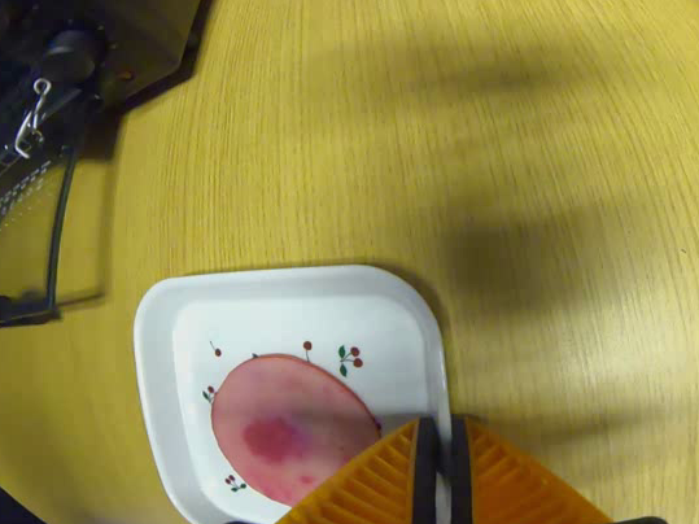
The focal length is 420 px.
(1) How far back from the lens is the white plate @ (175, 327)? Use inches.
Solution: 7.6
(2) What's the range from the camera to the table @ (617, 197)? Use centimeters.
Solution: 13.2
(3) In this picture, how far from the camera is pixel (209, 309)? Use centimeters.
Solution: 18.7
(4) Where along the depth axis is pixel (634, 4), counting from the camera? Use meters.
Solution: 0.134
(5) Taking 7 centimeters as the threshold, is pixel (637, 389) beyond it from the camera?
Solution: yes
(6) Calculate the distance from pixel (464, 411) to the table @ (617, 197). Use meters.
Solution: 0.111
